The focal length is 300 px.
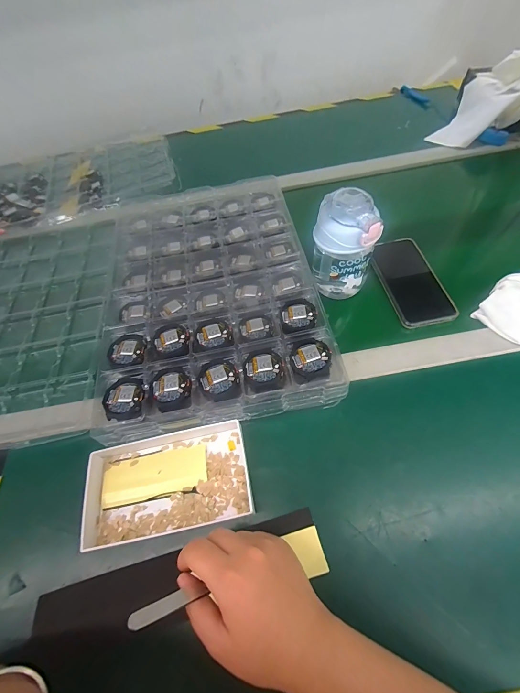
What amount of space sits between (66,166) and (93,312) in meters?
0.49

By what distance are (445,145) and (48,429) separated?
0.87 metres

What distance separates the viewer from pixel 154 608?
206 millimetres

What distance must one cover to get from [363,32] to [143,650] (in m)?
2.42

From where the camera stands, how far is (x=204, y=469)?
0.34 metres

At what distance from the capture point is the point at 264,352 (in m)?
0.38

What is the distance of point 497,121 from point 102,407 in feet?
3.03

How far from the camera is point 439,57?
4.872 ft

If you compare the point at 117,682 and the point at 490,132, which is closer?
the point at 117,682

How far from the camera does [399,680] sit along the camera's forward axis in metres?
0.20

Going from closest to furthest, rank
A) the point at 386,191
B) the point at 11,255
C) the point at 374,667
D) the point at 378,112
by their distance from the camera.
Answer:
the point at 374,667 → the point at 11,255 → the point at 386,191 → the point at 378,112

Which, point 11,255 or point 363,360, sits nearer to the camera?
point 363,360

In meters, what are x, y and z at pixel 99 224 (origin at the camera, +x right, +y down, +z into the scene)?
(-0.329, -0.250, 0.608)

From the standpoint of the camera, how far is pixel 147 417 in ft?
1.15

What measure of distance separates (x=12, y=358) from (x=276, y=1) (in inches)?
73.82

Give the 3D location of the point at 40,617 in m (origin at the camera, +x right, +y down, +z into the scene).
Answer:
(-0.213, 0.264, 0.289)

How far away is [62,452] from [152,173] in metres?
0.61

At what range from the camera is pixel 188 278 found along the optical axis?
1.530 feet

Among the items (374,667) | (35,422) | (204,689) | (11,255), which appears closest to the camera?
(374,667)

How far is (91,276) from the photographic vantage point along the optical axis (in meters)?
0.53

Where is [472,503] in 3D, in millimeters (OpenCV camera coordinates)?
(336, 248, 470)

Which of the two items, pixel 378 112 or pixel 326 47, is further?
pixel 326 47

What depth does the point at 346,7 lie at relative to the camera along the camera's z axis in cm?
148.9
